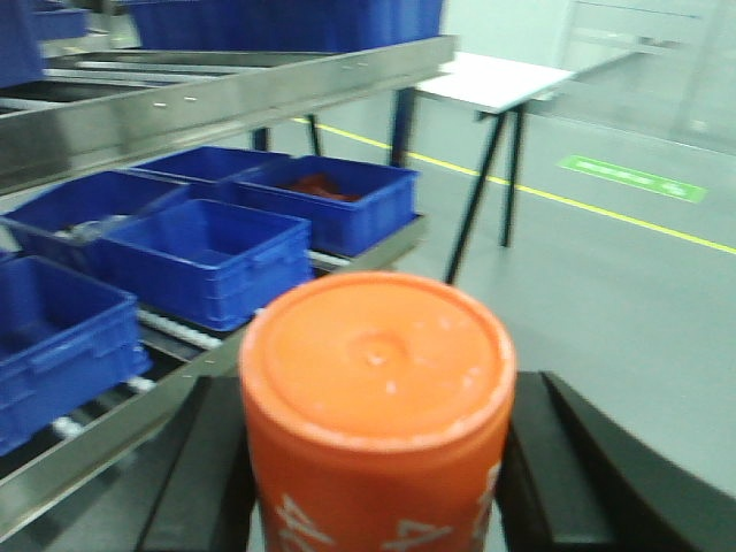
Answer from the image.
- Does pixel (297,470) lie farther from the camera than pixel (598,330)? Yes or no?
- no
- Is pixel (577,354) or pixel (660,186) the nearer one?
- That's pixel (577,354).
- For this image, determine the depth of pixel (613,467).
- That's 8 centimeters.
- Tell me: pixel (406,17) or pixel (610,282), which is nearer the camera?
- Pixel (406,17), it seems.
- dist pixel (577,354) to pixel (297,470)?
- That's roughly 253 centimeters.
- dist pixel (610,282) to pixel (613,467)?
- Just about 313 centimeters.
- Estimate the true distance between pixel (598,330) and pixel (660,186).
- 214 centimeters
